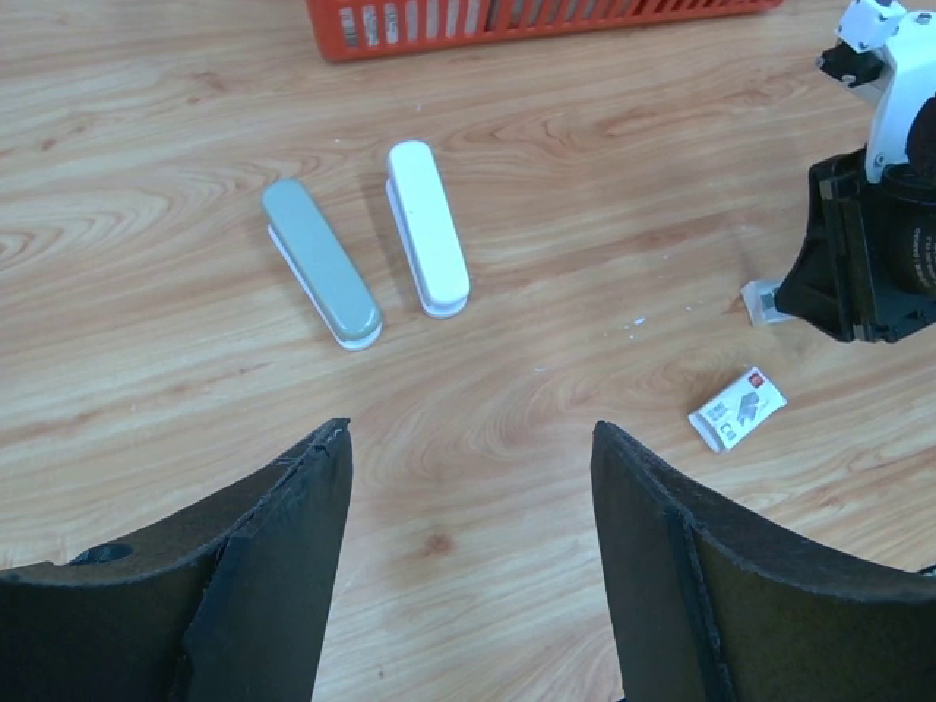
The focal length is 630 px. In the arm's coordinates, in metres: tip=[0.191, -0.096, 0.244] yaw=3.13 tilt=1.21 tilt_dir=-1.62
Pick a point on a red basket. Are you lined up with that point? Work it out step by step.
Red basket: at (372, 35)
Going straight down, the gripper lands at: (429, 509)
Error right in the picture ~ -0.051 m
Error up in the picture ~ 0.313 m
Picture right, in the arm's axes = (cos(yaw), sin(yaw)) = (cos(3.13), sin(3.13)) = (-1.000, 0.012)
Picture up, in the arm's axes = (-sin(yaw), cos(yaw)) = (-0.012, -1.000)
Move = error right * picture right + error up * picture up = -0.051 * (-1.000, 0.012) + 0.313 * (-0.012, -1.000) = (0.047, -0.314) m
Target = tip + move = (0.191, -0.096) + (0.047, -0.314) = (0.238, -0.410) m
Distance to move = sqrt(0.047**2 + (-0.314)**2) = 0.317 m
Lined up (within 0.02 m)? 0.317 >= 0.02, so no
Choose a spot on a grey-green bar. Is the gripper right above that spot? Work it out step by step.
Grey-green bar: at (299, 230)
Going straight down, the gripper lands at: (429, 509)
Error right in the picture ~ -0.082 m
Error up in the picture ~ 0.153 m
Picture right, in the arm's axes = (cos(yaw), sin(yaw)) = (cos(3.13), sin(3.13)) = (-1.000, 0.012)
Picture up, in the arm's axes = (-sin(yaw), cos(yaw)) = (-0.012, -1.000)
Move = error right * picture right + error up * picture up = -0.082 * (-1.000, 0.012) + 0.153 * (-0.012, -1.000) = (0.080, -0.154) m
Target = tip + move = (0.191, -0.096) + (0.080, -0.154) = (0.271, -0.250) m
Distance to move = sqrt(0.080**2 + (-0.154)**2) = 0.174 m
Lined up (within 0.02 m)? 0.174 >= 0.02, so no
